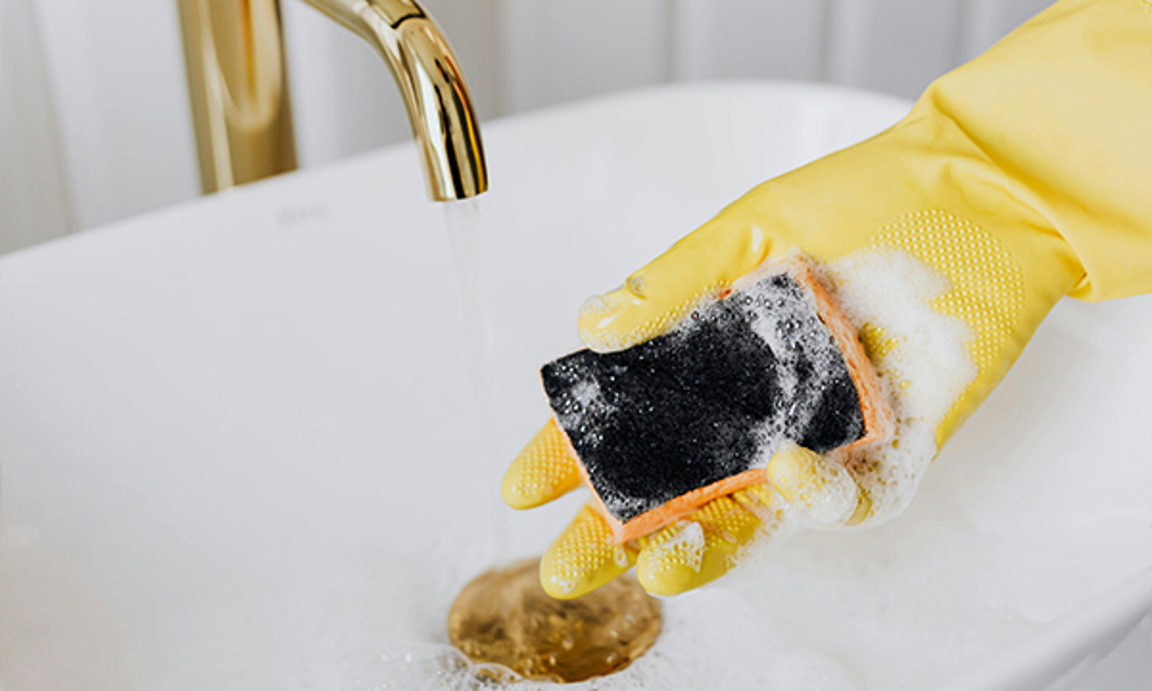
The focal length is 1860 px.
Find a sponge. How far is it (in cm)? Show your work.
Pixel: (715, 398)
Edges: (576, 455), (857, 340)
Apparent size = sqrt((857 - 576)**2 + (455 - 340)**2) = 304 px
Actual size ~ 9.8 cm
Depth = focal length * actual size / apparent size = 1860 * 9.8 / 304 = 60.0 cm
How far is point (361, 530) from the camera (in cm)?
75.9
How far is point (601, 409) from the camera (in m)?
0.598
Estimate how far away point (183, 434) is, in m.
0.730
